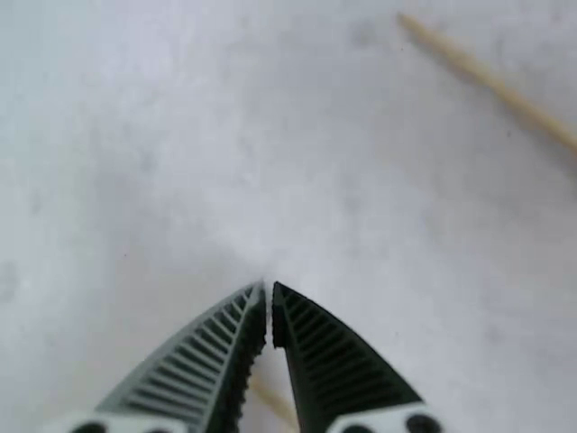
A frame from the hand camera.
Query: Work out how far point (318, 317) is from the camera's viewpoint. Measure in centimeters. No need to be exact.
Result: 11 centimeters
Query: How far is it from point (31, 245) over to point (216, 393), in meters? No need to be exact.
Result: 0.13 meters
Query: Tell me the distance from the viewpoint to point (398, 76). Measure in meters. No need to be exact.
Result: 0.15 meters
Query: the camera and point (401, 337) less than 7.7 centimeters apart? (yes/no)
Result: no
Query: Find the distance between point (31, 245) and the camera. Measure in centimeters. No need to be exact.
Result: 17 centimeters
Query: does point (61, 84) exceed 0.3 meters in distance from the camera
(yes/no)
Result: no
